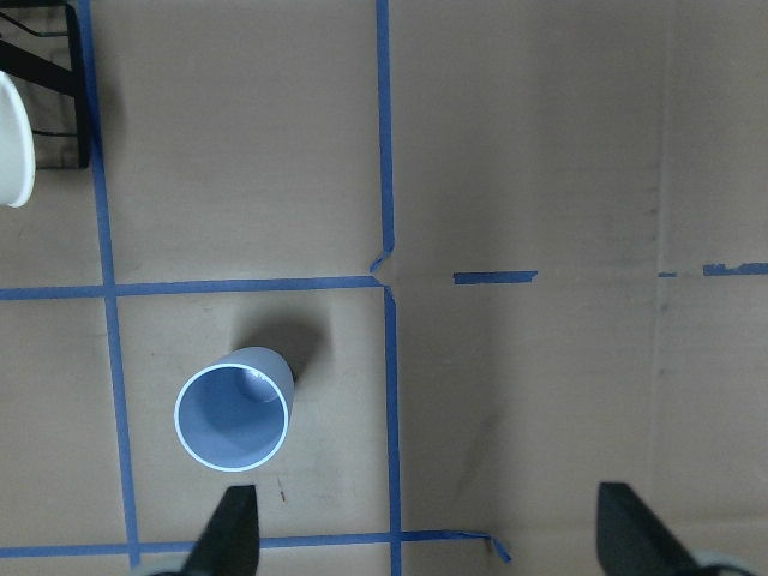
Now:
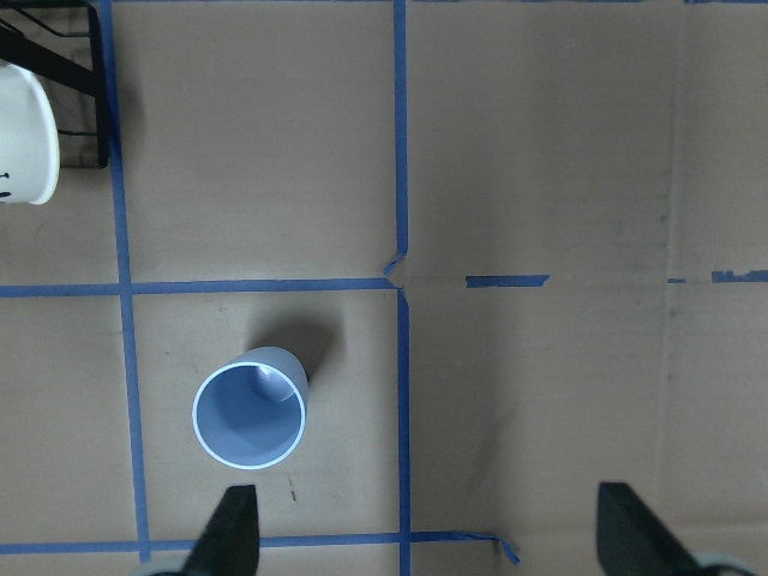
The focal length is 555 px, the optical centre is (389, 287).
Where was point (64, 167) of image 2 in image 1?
[45, 168]
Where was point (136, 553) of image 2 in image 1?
[126, 556]
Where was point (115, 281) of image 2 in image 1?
[99, 283]
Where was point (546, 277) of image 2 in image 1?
[535, 273]
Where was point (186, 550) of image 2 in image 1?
[178, 551]
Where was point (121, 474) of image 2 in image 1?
[109, 477]
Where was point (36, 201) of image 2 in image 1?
[14, 203]
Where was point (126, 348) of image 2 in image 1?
[111, 350]
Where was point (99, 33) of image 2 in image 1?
[77, 32]
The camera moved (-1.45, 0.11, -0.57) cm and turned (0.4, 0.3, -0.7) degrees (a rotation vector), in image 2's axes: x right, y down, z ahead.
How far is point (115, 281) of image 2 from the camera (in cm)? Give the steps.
In image 1: (99, 283)
Lens distortion: small
Without the rotation = (99, 283) rotated by (-0.4, -0.3, 0.7) degrees = (95, 283)
Disparity in x = 95 - 115 = -20 px
Pixels from centre = 95 - 389 = -294 px
Depth = (focal length * move right - pixels from centre * move ahead) / disparity = (555 * (-1.45) - (-294) * (-0.57)) / (-20) = (-804.75 - 167.58) / (-20) = -972.33 / (-20) = 48.6 cm
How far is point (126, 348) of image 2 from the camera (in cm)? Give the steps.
In image 1: (111, 350)
Lens distortion: small
Without the rotation = (111, 350) rotated by (-0.4, -0.3, 0.7) degrees = (106, 351)
Disparity in x = 106 - 126 = -20 px
Pixels from centre = 106 - 389 = -283 px
Depth = (focal length * move right - pixels from centre * move ahead) / disparity = (555 * (-1.45) - (-283) * (-0.57)) / (-20) = (-804.75 - 161.31) / (-20) = -966.06 / (-20) = 48.3 cm
